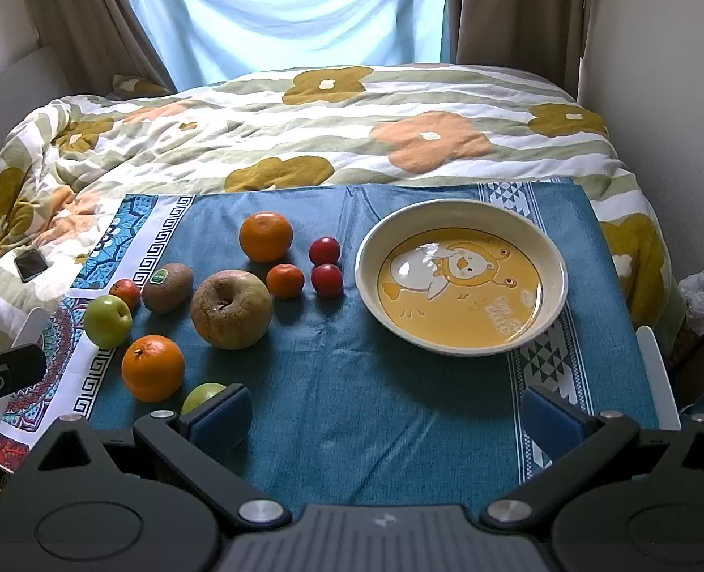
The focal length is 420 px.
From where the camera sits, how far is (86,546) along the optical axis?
42mm

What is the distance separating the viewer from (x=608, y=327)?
34.2cm

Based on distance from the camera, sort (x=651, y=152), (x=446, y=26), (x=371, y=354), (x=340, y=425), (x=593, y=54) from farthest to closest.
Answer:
(x=446, y=26), (x=593, y=54), (x=651, y=152), (x=371, y=354), (x=340, y=425)

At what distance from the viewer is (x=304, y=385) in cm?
35.0

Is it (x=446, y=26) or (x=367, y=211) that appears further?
(x=446, y=26)

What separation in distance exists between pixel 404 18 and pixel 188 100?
885 millimetres

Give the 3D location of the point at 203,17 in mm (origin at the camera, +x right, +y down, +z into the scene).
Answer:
(-637, -1104, 1415)

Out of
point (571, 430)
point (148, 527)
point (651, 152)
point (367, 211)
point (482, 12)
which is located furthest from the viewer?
point (482, 12)

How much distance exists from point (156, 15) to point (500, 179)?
5.218 ft

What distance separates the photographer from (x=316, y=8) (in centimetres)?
139.8

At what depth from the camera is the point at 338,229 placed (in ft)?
1.589

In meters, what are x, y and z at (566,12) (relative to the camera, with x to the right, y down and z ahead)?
(0.746, -0.988, 1.130)

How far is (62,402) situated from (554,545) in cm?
46.1

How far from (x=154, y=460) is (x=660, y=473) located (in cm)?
9.9

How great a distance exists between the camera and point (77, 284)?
0.469 metres

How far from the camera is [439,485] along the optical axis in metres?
0.279

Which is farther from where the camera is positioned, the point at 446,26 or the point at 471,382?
the point at 446,26

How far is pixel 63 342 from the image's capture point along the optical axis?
16.08 inches

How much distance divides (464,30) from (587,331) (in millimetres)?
1370

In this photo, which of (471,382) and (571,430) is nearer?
(571,430)

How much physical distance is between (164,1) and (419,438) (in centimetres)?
187.4

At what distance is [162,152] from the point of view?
1081mm

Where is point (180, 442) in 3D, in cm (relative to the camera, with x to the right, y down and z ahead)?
(-3.6, 3.2, 7.9)
